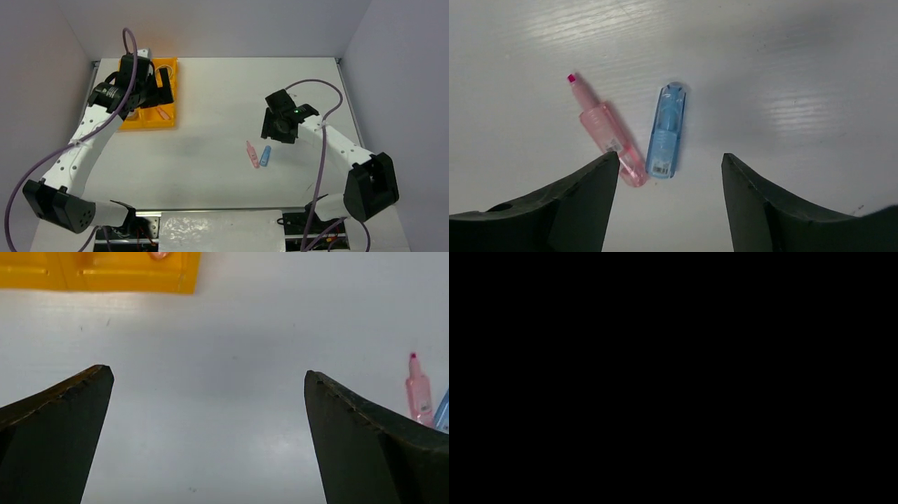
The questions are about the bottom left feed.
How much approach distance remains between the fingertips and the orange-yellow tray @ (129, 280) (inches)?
7
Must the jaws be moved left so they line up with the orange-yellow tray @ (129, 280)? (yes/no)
yes
